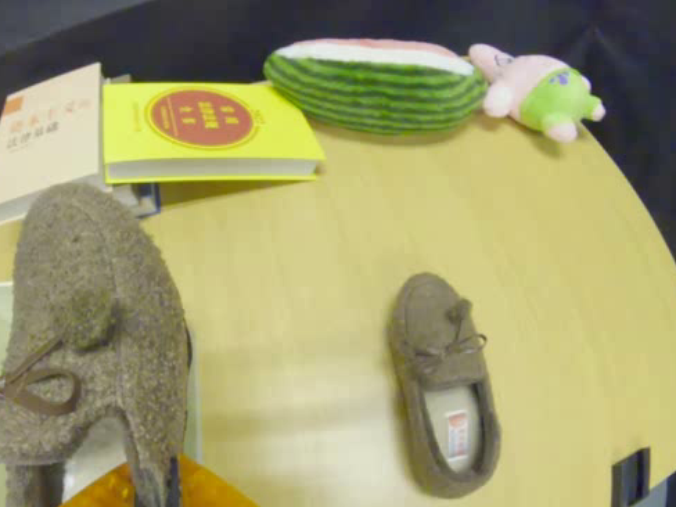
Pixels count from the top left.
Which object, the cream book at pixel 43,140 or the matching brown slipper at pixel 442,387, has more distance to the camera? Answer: cream book
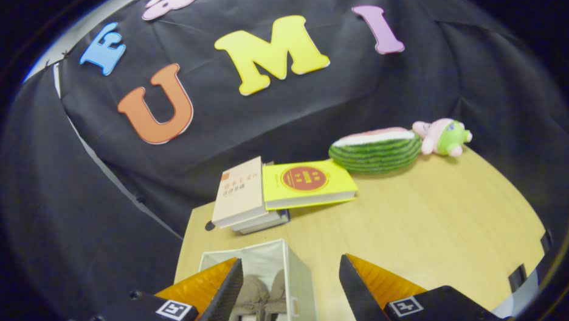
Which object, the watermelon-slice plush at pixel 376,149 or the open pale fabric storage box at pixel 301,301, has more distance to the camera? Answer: watermelon-slice plush
